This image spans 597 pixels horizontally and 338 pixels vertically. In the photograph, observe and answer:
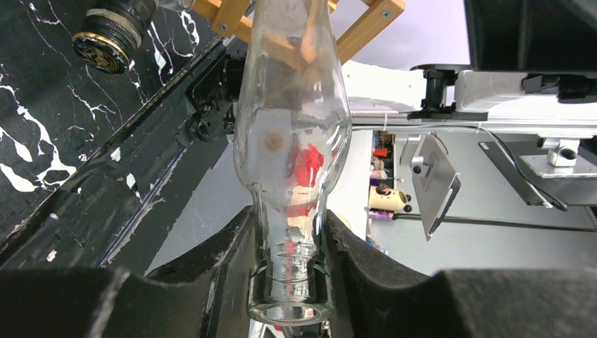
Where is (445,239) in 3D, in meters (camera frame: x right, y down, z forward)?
(1.424, 0.625, 2.818)

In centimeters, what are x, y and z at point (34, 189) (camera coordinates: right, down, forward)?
(-17.8, 1.2, 20.6)

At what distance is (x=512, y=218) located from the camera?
2.83m

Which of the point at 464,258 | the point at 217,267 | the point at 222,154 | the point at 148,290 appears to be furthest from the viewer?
the point at 464,258

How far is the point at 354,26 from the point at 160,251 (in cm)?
30.1

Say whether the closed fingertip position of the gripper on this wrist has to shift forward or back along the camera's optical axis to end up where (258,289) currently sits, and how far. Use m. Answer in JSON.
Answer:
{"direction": "back", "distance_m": 0.040}

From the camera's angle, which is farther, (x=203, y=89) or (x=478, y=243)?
(x=478, y=243)

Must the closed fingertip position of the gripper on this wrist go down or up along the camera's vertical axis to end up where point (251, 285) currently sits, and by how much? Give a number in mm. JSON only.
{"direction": "down", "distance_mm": 24}

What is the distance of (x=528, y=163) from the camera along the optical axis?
2.356 feet

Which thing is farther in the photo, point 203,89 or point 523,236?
point 523,236

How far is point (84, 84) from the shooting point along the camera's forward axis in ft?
0.78

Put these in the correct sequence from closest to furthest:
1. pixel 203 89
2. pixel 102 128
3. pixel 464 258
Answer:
pixel 102 128 → pixel 203 89 → pixel 464 258

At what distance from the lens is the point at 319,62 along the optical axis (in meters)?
0.14

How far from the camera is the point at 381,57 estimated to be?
67.6 cm

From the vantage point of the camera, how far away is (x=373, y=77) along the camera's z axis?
0.45m

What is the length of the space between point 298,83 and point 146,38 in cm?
24.4

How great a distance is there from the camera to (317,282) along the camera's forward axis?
0.11 metres

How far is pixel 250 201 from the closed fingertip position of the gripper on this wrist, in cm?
43.8

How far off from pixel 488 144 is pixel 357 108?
37.4cm

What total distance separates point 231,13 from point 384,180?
3199 mm

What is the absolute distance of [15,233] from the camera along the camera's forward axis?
198 millimetres

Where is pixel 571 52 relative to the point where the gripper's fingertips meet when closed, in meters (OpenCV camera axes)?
(0.145, -0.079, 0.005)

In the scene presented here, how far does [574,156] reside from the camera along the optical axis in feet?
2.20

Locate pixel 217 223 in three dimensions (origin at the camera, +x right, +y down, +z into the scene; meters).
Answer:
(-0.114, 0.078, 0.461)

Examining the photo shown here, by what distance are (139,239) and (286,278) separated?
24.9cm

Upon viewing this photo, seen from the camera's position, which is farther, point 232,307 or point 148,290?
point 232,307

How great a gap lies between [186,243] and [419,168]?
29.77 inches
